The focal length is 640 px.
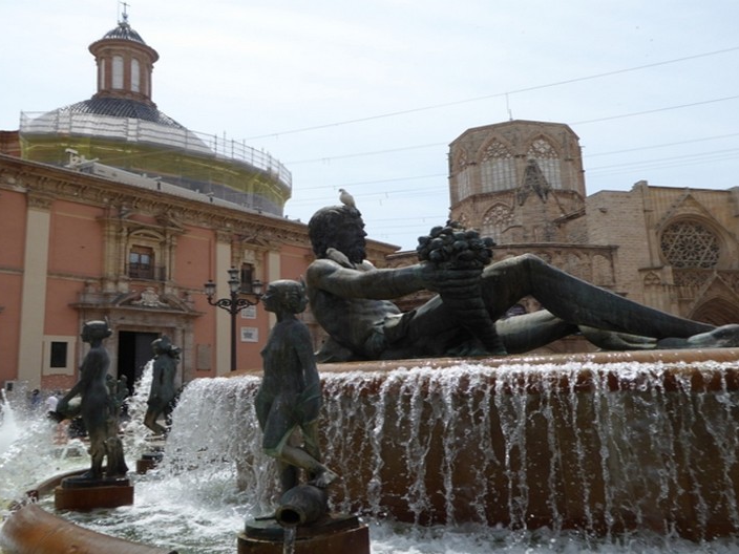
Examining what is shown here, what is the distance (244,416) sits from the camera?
4399 millimetres

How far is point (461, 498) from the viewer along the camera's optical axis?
3.50 meters

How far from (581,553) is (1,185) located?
22.2 metres

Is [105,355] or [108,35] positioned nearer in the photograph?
[105,355]

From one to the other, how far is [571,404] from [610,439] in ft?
0.81

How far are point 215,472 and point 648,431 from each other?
3.58 m

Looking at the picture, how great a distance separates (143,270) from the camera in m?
24.0

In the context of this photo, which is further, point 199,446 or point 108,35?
point 108,35

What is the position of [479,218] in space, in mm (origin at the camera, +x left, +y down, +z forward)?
(-7018, -3739, 41467)

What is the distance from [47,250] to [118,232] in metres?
2.62

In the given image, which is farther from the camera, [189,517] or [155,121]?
[155,121]

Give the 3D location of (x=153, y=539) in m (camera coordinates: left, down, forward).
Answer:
(1.23, 1.50, 3.60)

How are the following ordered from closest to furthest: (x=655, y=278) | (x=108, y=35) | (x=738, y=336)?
(x=738, y=336), (x=655, y=278), (x=108, y=35)

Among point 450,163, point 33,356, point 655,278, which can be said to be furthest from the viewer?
point 450,163

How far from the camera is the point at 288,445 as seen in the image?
117 inches

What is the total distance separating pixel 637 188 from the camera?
3265 cm

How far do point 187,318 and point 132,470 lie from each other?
17.9 meters

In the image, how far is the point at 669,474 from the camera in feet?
10.4

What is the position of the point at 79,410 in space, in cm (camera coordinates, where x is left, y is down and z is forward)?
(223, 103, 484)

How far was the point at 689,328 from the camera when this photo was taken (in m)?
3.96

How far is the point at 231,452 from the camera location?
471 cm

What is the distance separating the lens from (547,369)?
3.23 m

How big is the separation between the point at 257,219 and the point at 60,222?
330 inches
